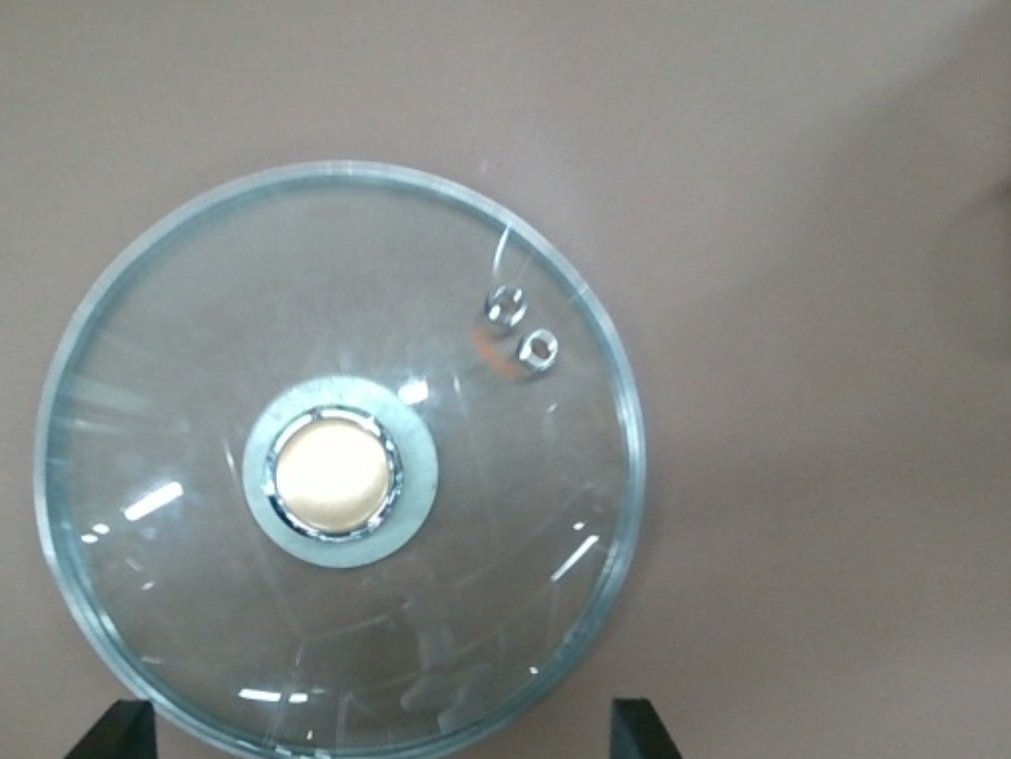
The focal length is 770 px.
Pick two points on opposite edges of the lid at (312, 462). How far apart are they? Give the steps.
Actual size ≈ 24.4 cm
Edge pixels: (38, 435), (640, 496)
Size in the image = √((640 − 38)² + (496 − 435)²) = 605 px
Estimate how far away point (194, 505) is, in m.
0.31
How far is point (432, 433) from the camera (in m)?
0.32
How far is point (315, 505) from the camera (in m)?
0.26
